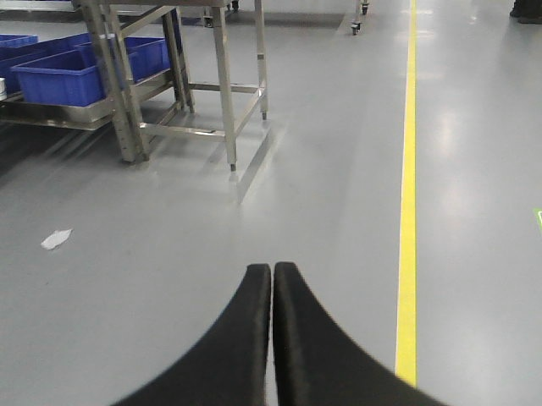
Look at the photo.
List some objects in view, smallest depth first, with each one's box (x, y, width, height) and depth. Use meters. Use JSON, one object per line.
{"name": "white paper scrap", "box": [41, 229, 31, 21], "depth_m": 1.669}
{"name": "blue plastic bin", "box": [13, 51, 92, 56], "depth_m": 1.768}
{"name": "blue plastic bin", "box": [0, 47, 47, 47], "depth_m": 2.032}
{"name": "blue plastic bin", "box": [76, 43, 70, 39], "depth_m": 2.235}
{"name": "blue plastic bin", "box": [0, 35, 38, 12], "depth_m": 2.307}
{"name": "metal table", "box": [74, 0, 194, 171], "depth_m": 2.362}
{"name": "blue plastic bin", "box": [125, 37, 44, 40], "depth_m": 2.393}

